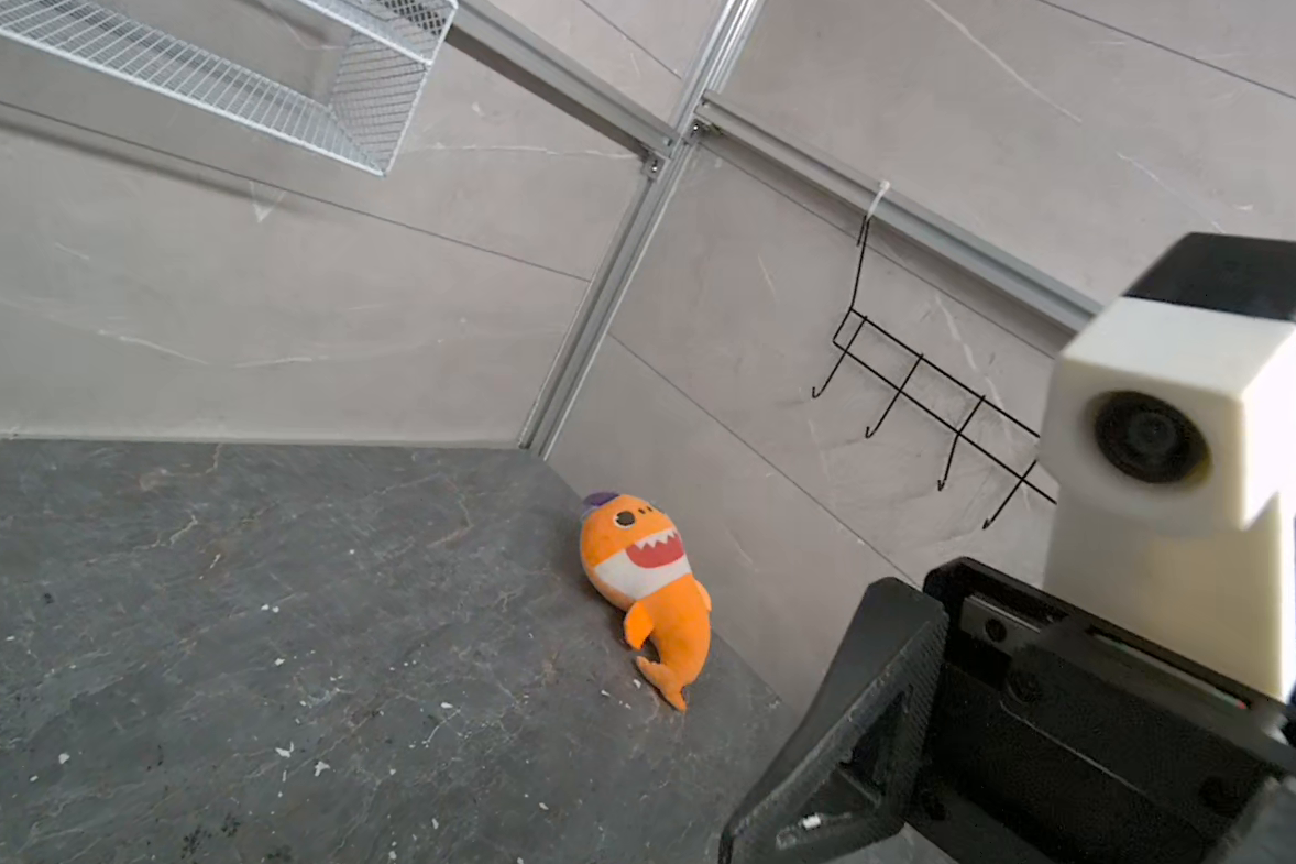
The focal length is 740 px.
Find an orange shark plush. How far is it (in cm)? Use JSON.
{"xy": [634, 557], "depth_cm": 76.5}
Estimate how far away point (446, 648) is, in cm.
62.4
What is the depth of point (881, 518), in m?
0.82
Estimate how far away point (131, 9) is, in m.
0.50
